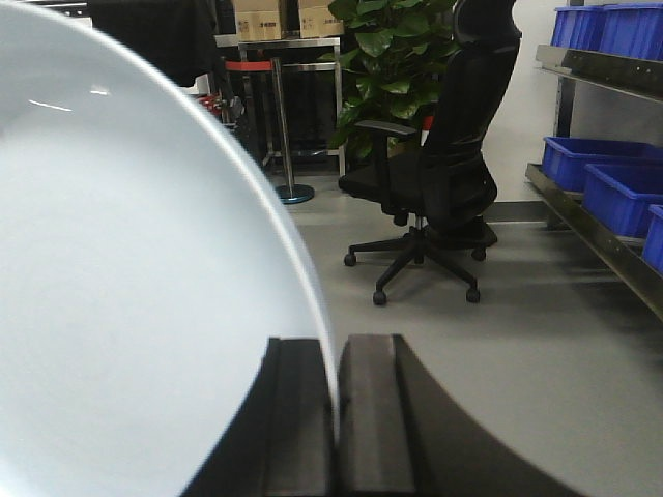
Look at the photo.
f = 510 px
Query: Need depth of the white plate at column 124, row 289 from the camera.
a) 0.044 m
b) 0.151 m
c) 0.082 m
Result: b
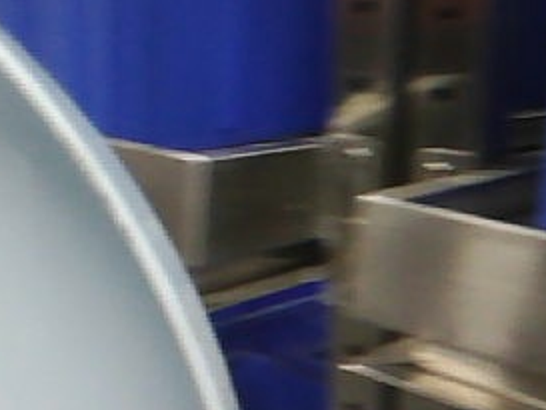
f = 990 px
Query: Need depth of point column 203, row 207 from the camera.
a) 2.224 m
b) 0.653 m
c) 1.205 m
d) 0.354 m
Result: b
